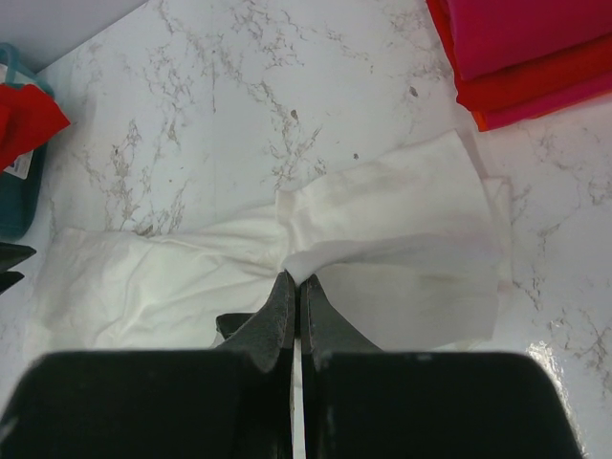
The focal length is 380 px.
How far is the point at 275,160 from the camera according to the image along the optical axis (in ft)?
1.335

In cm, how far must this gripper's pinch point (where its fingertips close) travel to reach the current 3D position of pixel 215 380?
11.7

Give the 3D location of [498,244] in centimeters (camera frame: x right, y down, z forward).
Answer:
(14.9, 1.1, 28.4)

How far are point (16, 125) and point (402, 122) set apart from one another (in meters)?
0.527

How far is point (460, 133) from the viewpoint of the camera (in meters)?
0.322

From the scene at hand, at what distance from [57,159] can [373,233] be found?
57.0cm

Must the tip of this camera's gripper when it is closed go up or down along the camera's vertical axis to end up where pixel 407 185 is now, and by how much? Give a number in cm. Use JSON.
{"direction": "up", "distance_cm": 6.0}

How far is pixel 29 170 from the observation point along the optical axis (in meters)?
0.607

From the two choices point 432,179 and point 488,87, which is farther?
point 432,179

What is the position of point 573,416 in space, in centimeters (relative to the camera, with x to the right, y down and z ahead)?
(17.8, 12.3, 24.4)

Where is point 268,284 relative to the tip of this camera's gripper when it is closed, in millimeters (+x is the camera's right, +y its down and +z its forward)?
(-34, 33, 226)

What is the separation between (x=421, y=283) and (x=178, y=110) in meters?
0.392

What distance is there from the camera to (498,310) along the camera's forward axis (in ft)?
0.912

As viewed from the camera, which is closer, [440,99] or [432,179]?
[432,179]

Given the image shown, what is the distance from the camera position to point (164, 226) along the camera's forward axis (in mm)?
462

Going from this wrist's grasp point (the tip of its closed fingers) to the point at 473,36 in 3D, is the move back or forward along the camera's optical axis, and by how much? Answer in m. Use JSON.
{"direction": "forward", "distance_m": 0.081}

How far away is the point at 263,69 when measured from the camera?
449mm

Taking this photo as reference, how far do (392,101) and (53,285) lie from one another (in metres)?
0.530

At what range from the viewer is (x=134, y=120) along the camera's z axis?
545 mm

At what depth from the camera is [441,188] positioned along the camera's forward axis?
1.014ft

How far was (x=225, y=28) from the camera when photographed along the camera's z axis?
0.499 metres

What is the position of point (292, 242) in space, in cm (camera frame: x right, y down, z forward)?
(-1.2, 1.1, 35.7)

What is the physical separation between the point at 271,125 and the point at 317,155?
0.250ft

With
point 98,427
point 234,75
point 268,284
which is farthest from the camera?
point 234,75

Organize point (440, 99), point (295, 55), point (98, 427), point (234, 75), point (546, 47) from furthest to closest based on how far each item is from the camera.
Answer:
point (234, 75), point (295, 55), point (440, 99), point (546, 47), point (98, 427)

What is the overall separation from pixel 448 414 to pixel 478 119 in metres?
0.301

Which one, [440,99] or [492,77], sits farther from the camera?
[440,99]
